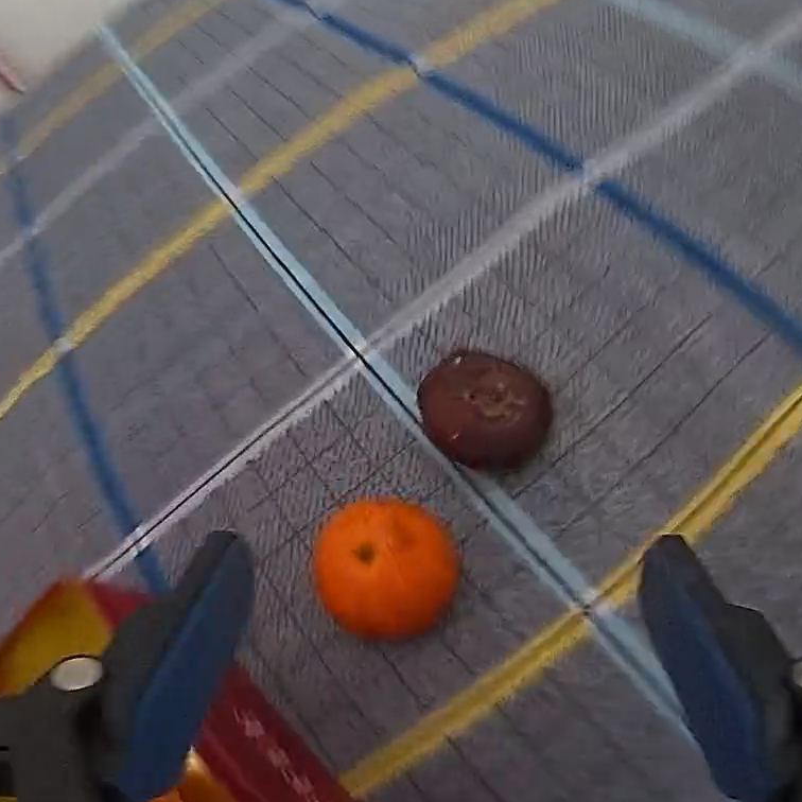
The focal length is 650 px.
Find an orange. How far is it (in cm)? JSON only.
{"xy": [385, 567], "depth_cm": 15.8}
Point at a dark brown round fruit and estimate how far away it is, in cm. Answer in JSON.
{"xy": [485, 408], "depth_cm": 17.4}
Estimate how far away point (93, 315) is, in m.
0.26
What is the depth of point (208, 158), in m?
0.29
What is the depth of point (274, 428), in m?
0.21
